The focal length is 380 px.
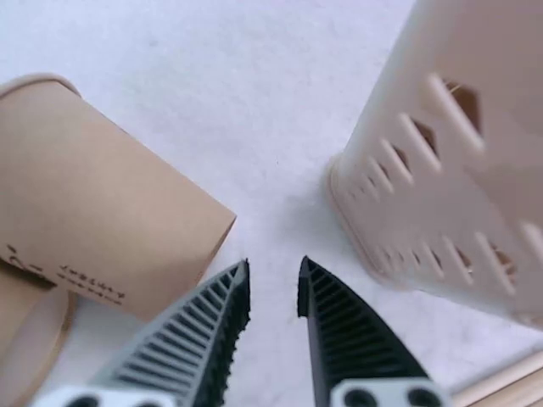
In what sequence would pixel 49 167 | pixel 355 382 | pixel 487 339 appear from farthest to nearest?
pixel 487 339 → pixel 49 167 → pixel 355 382

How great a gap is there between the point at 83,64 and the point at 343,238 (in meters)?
0.148

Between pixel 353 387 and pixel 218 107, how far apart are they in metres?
0.138

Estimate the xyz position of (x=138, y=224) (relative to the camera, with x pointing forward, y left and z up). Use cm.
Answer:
(12.6, 4.0, -0.8)

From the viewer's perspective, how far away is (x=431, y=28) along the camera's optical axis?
6.4cm

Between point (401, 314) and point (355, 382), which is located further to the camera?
point (401, 314)

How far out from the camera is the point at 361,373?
3.45 inches

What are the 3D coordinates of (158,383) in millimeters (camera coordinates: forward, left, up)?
(83, 22, -40)

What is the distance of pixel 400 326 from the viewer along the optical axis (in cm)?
17.3

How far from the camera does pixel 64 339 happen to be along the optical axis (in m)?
0.177

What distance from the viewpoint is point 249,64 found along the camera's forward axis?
18.4 centimetres

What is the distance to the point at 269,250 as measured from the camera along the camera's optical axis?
0.177 meters

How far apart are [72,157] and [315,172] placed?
0.102 meters

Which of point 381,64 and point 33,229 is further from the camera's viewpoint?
point 381,64

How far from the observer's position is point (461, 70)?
6.2 centimetres

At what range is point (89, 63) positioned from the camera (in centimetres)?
18.5

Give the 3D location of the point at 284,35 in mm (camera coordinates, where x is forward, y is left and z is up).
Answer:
(184, -10, 78)

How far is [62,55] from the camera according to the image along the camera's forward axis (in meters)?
0.185

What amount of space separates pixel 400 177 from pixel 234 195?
0.092 meters

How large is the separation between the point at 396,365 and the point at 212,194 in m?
0.113

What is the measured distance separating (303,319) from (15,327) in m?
0.111

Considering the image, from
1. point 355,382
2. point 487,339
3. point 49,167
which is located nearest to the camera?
point 355,382

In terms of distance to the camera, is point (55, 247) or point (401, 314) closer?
point (55, 247)
